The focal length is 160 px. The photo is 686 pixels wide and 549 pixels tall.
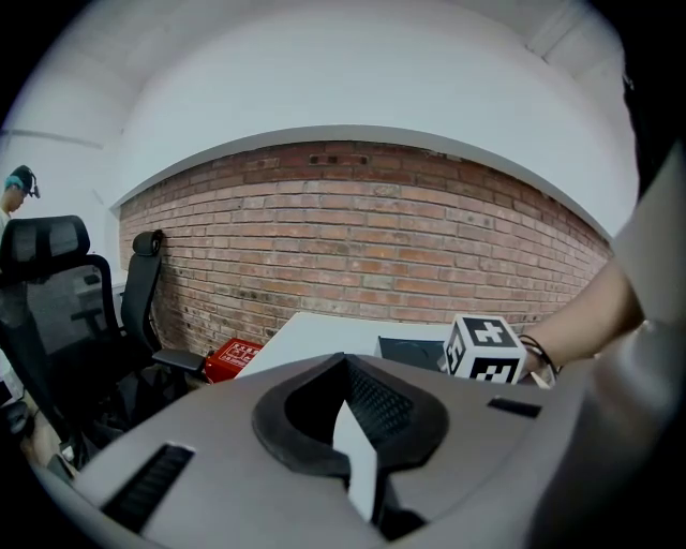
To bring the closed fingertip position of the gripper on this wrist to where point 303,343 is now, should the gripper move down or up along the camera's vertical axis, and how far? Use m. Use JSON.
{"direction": "down", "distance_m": 0.152}

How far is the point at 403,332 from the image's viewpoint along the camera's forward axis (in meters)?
0.56

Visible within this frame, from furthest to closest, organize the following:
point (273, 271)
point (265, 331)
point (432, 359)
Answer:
point (265, 331), point (273, 271), point (432, 359)

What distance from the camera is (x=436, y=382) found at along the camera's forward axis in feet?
0.21

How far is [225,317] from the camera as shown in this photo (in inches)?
28.66

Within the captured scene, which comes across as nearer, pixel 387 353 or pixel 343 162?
pixel 387 353

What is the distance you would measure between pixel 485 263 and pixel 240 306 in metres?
1.12

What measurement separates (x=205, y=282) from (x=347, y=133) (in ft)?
3.11

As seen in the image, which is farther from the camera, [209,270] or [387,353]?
[209,270]

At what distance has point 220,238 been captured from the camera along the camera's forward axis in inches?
25.92

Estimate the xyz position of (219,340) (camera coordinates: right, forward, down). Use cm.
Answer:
(-71.2, 76.4, 37.9)

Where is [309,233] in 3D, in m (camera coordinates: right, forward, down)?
(-0.130, 0.610, -0.162)

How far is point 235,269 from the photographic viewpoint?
67.3cm

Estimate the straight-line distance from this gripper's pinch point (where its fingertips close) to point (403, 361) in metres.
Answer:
0.26

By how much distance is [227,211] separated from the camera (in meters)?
0.63

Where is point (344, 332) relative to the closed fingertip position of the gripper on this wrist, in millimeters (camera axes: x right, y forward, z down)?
(-2, 431, 148)

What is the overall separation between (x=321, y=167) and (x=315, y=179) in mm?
53

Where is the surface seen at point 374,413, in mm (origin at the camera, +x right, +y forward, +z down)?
(18, 73, 77)

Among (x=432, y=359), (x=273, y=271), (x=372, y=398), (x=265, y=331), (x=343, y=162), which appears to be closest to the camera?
(x=372, y=398)

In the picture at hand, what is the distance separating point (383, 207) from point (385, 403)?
0.60 metres

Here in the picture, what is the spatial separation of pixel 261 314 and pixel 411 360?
65.4 cm

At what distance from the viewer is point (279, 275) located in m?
0.65

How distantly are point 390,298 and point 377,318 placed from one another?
10.0 cm

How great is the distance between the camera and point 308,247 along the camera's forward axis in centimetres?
62.0

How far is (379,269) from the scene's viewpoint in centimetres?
60.4

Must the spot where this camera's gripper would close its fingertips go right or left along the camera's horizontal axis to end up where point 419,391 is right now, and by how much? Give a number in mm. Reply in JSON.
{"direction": "right", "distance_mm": 26}

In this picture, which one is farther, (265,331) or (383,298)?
(265,331)
